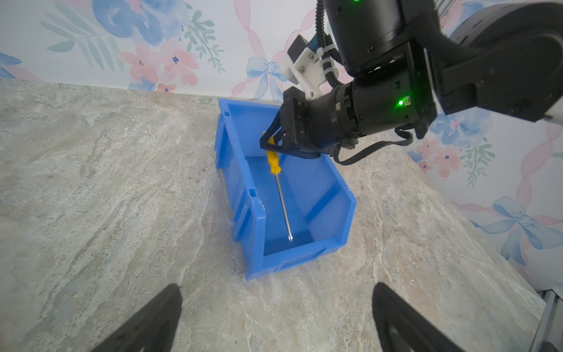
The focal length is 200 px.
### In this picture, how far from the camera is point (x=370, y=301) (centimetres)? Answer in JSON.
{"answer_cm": 32.3}

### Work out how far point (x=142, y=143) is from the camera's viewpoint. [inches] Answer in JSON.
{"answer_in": 13.8}

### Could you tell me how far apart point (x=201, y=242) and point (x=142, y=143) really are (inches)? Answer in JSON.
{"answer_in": 8.1}

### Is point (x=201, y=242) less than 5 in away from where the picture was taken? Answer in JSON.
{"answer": false}

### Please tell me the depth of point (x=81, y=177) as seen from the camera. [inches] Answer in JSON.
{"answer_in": 11.1}

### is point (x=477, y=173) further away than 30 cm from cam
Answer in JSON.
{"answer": true}

